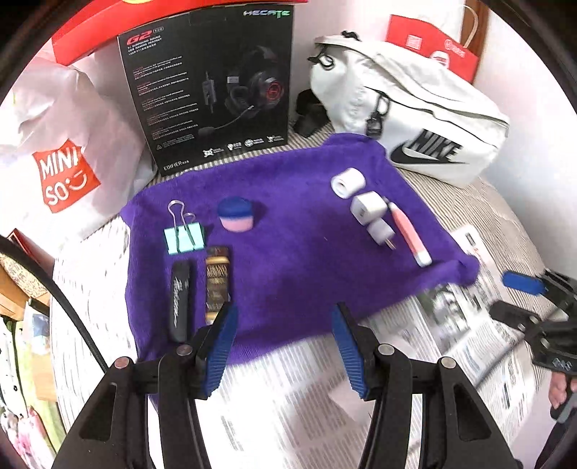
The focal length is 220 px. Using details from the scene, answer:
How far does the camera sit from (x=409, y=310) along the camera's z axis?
198 millimetres

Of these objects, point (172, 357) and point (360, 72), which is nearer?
point (172, 357)

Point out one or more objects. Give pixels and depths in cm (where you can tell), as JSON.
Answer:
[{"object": "small USB light", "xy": [381, 232], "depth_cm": 21.9}, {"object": "brown-gold lighter", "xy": [217, 283], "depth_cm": 19.6}, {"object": "blue-pink round eraser", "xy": [235, 214], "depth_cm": 21.2}, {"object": "white Nike bag", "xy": [414, 115], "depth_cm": 22.9}, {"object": "white Miniso bag", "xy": [61, 144]}, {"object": "black lighter", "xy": [180, 301], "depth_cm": 18.3}]

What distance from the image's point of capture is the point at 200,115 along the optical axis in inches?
9.35

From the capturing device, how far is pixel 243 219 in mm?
220

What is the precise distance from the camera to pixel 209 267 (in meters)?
0.203

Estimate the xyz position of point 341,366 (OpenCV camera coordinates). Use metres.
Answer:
(0.050, 0.103, 0.172)

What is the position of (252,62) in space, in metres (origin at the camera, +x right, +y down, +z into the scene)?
(-0.040, -0.233, 0.200)

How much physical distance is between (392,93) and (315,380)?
0.354 metres

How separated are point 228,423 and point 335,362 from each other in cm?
11.0

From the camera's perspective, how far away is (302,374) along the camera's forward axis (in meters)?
0.169

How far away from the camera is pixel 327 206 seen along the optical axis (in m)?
0.259

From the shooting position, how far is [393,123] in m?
0.243

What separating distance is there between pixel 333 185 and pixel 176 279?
0.210 meters

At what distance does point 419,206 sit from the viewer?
0.232m

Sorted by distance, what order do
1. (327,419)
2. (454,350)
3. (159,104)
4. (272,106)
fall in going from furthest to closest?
(272,106) > (159,104) > (454,350) > (327,419)

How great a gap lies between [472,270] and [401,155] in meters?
0.196

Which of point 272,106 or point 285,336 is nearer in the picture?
point 285,336
